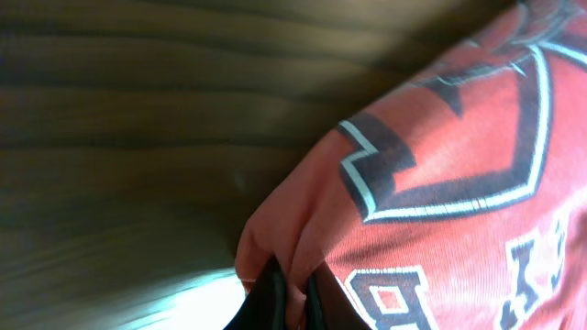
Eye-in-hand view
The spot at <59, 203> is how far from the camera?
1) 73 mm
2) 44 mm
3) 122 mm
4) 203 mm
1
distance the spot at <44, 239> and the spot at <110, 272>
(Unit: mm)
18 mm
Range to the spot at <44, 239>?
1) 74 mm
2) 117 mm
1
